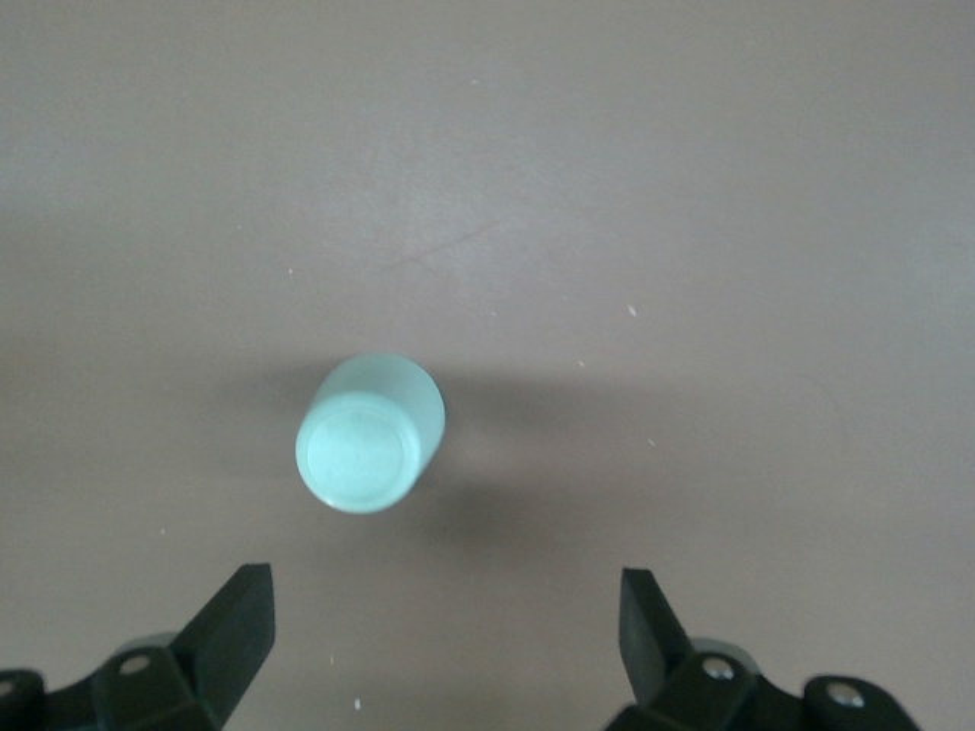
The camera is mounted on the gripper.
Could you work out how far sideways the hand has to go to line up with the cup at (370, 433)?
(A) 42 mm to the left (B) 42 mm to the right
A
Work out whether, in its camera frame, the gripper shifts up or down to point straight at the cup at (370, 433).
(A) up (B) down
A
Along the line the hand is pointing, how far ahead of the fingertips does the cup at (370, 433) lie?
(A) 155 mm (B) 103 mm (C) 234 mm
B
